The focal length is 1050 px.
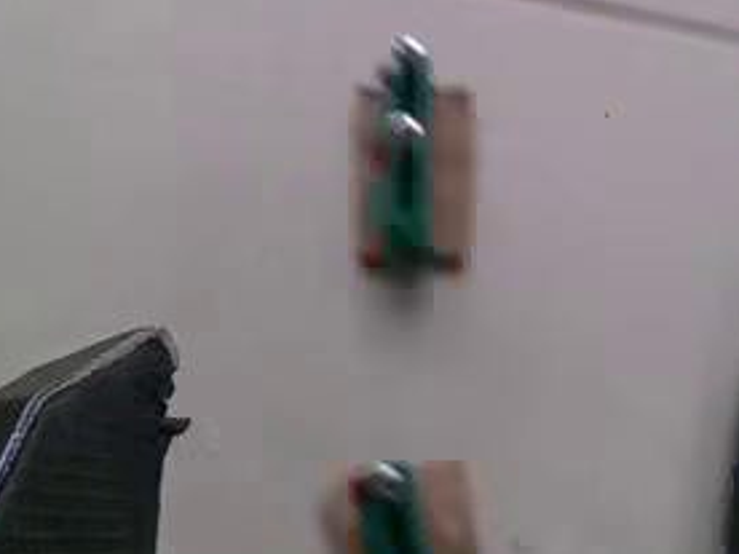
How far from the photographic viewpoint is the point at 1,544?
70 mm

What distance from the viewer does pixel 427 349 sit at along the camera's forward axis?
220mm

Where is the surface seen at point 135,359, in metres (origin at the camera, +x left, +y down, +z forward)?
(0.022, 0.008, 0.100)

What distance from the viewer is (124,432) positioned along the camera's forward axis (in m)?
0.094

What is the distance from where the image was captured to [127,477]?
0.092 metres

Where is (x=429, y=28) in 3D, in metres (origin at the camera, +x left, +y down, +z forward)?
(-0.014, -0.059, 0.245)

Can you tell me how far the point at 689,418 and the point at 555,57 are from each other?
0.089 meters

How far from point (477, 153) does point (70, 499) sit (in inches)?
6.55

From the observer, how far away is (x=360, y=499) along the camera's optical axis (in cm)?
20.6

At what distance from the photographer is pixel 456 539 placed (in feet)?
0.674

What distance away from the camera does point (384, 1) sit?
248 mm

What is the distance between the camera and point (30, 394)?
81 mm

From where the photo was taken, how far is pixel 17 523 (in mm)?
72

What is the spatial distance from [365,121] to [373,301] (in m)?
0.042

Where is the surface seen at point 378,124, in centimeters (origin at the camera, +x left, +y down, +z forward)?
(-0.2, -3.5, 23.7)
